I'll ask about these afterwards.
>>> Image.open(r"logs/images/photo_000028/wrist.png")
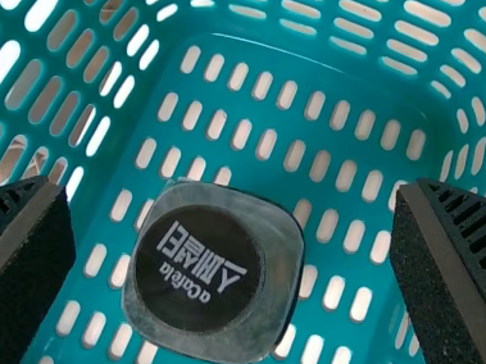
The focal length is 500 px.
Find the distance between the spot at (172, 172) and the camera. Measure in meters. 0.33 m
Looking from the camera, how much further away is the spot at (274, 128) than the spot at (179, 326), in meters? 0.18 m
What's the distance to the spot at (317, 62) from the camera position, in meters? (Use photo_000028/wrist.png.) 0.34 m
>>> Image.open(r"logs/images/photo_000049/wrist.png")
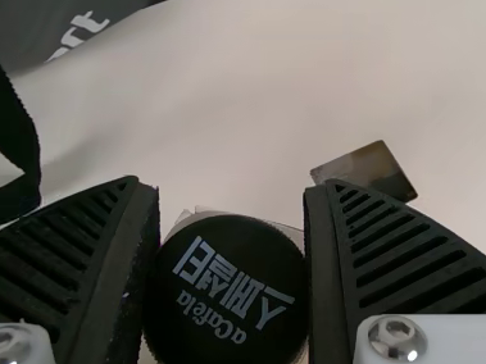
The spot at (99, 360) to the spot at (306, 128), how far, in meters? 0.31 m
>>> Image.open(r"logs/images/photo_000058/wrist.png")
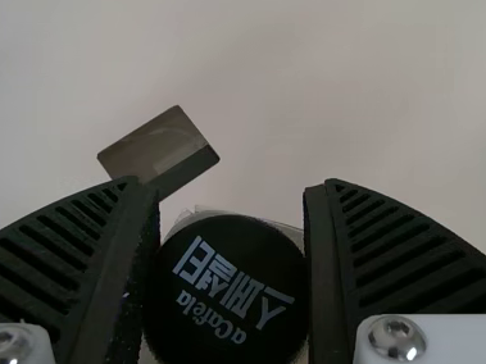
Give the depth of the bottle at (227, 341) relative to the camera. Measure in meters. 0.11 m
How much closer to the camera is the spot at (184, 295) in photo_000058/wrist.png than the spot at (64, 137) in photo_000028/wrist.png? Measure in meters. 0.16 m
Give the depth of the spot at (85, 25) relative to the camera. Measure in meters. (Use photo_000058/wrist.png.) 0.36 m
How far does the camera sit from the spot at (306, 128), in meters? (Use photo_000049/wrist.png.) 0.38 m
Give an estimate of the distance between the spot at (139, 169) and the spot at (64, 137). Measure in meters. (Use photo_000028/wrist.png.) 0.07 m
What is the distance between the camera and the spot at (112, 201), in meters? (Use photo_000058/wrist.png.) 0.12 m
